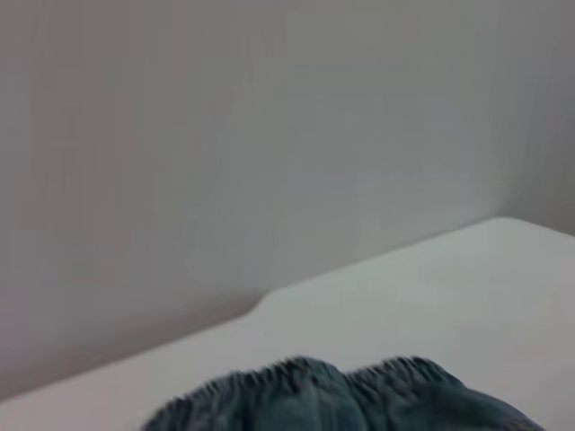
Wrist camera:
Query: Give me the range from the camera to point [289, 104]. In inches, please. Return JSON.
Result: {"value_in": 18.1}
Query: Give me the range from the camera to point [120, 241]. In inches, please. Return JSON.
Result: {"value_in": 16.1}
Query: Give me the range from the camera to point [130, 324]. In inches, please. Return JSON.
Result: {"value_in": 17.2}
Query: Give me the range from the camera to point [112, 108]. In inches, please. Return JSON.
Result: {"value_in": 14.6}
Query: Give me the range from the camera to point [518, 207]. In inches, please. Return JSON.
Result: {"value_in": 29.7}
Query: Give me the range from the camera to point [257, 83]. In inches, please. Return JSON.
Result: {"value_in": 17.1}
